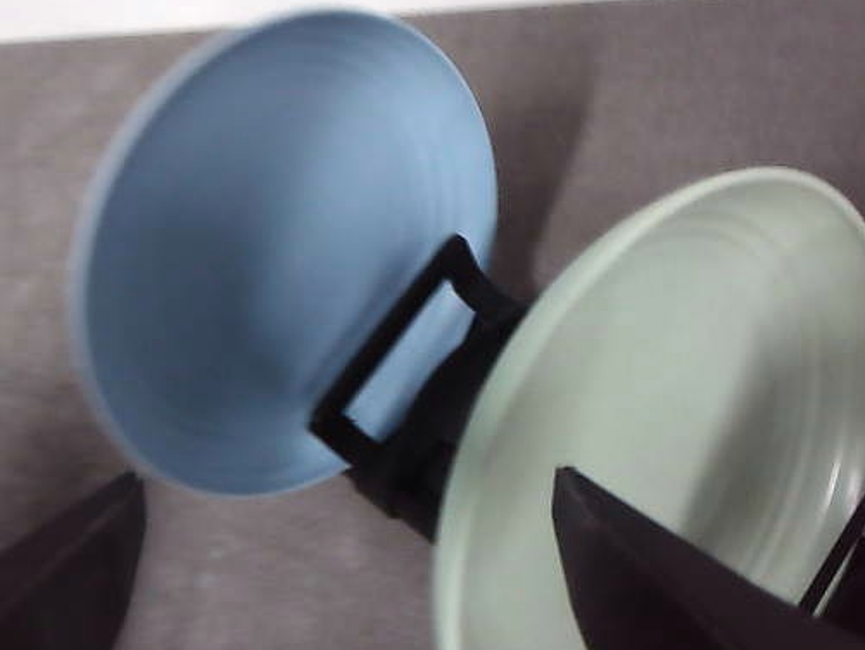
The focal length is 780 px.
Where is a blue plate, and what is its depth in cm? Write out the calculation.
Pixel: (275, 191)
Edge pixels: (126, 454), (414, 31)
Size in pixels = sqrt((414 - 126)^2 + (454 - 31)^2) = 512 px
Actual size: about 19.3 cm
Distance = focal length * actual size / size in pixels = 780 * 19.3 / 512 = 29.4 cm
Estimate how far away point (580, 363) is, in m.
0.23
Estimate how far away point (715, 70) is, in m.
0.42
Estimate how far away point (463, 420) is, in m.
0.36
